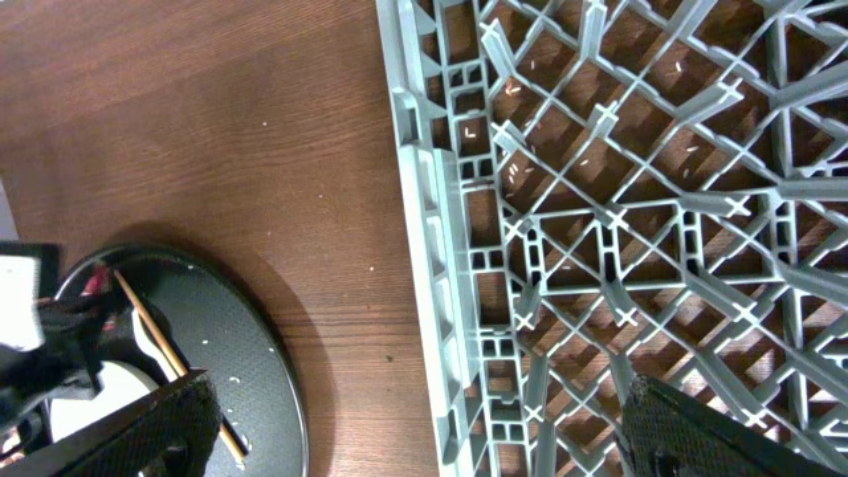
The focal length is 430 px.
Fingertips: closer than 30 inches to the wooden chopstick?
a. No
b. Yes
Answer:
b
